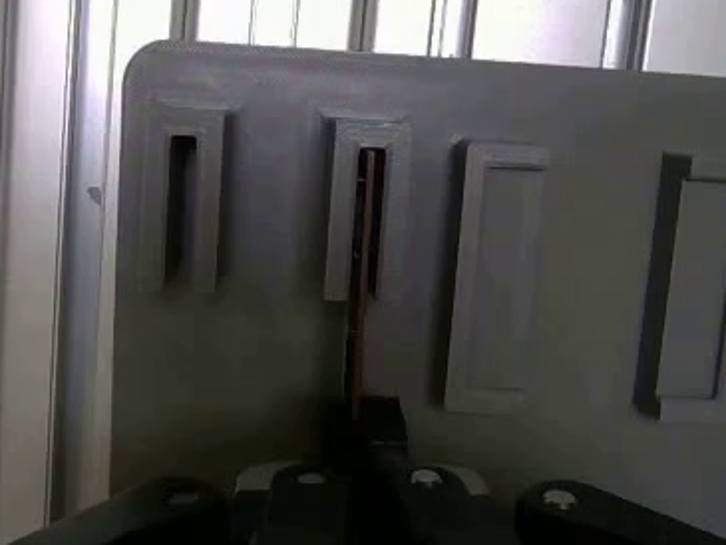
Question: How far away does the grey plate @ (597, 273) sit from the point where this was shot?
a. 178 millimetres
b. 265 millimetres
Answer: a.

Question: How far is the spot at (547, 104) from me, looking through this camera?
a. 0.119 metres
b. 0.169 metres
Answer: b.

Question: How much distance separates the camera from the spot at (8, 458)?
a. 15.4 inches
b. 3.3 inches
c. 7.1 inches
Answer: c.

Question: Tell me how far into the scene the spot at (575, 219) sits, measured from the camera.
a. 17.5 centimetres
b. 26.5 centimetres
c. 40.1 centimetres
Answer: a.

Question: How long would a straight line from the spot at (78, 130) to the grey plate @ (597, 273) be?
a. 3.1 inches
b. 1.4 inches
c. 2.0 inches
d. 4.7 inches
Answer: d.

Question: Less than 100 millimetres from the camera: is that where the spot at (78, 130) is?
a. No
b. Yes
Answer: a.

